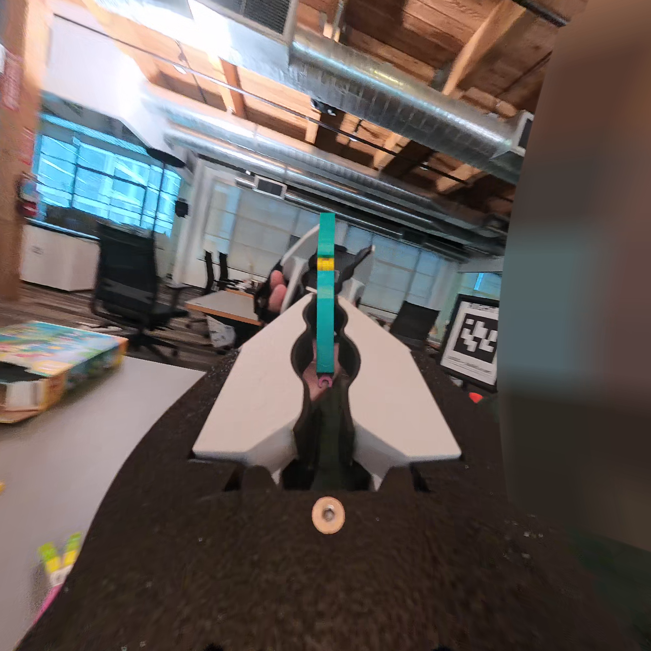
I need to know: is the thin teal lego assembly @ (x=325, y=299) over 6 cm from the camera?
Yes
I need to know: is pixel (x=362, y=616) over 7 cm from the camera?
No
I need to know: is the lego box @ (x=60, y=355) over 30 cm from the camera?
Yes
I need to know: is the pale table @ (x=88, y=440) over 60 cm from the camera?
No
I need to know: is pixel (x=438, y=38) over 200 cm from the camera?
Yes
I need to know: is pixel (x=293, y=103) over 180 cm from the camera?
Yes
